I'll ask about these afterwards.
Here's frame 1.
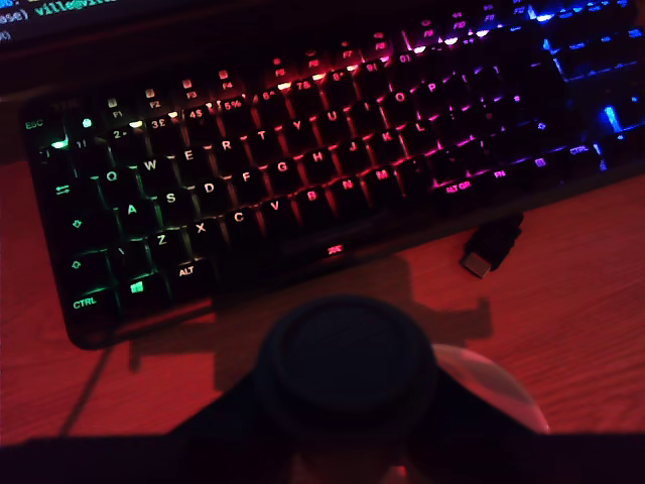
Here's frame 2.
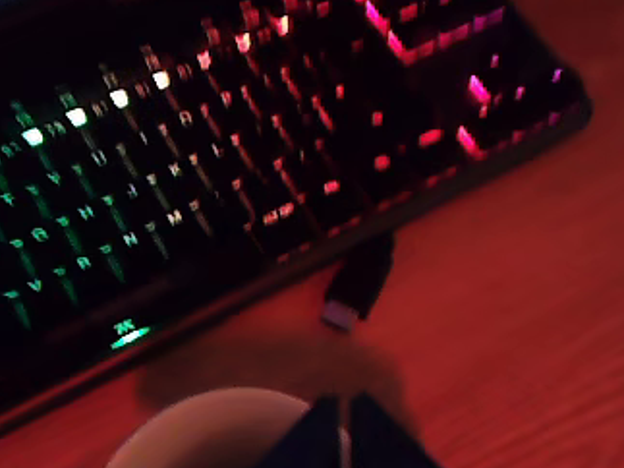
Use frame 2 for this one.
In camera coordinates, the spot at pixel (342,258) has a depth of 35.7 cm.
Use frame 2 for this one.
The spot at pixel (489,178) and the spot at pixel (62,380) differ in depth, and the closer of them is the spot at pixel (62,380).
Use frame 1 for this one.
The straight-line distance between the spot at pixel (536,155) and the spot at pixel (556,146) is 1.3 cm.
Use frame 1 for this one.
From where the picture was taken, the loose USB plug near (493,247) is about 25.2 cm away.
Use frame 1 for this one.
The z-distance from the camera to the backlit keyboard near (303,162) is 23.3 cm.
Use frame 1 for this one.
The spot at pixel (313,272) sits 22.8 cm from the camera.
